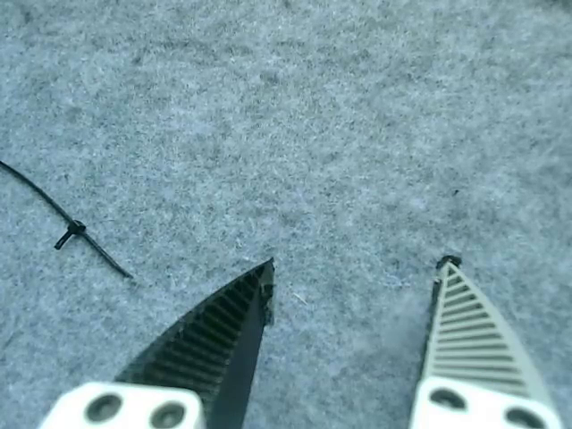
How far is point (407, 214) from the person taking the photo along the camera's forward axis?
140mm

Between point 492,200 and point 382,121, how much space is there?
0.047 meters

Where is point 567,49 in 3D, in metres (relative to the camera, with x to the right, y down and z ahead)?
(0.098, -0.057, 0.140)

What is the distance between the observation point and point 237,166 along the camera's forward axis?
0.517ft

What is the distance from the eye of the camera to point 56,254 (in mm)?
167

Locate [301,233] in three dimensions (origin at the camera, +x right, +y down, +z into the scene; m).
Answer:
(0.006, 0.007, 0.147)

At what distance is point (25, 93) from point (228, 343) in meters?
0.165

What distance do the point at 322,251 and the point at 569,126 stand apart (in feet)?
0.304

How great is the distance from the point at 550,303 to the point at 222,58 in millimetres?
149

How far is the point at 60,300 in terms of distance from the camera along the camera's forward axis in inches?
6.40

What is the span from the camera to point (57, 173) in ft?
0.573

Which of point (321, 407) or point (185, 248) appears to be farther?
point (185, 248)

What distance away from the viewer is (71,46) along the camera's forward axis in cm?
18.7

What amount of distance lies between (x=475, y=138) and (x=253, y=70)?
0.290ft

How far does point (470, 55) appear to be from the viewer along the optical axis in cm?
14.6

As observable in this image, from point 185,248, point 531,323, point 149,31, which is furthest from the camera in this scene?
point 149,31

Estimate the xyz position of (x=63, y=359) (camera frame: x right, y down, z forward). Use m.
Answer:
(-0.087, 0.057, 0.158)

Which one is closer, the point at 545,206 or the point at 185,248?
the point at 545,206

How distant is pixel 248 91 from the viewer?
6.41 inches

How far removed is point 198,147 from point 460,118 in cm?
9.9

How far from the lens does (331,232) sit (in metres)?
0.145

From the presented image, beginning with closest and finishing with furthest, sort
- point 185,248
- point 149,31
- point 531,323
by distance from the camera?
point 531,323
point 185,248
point 149,31
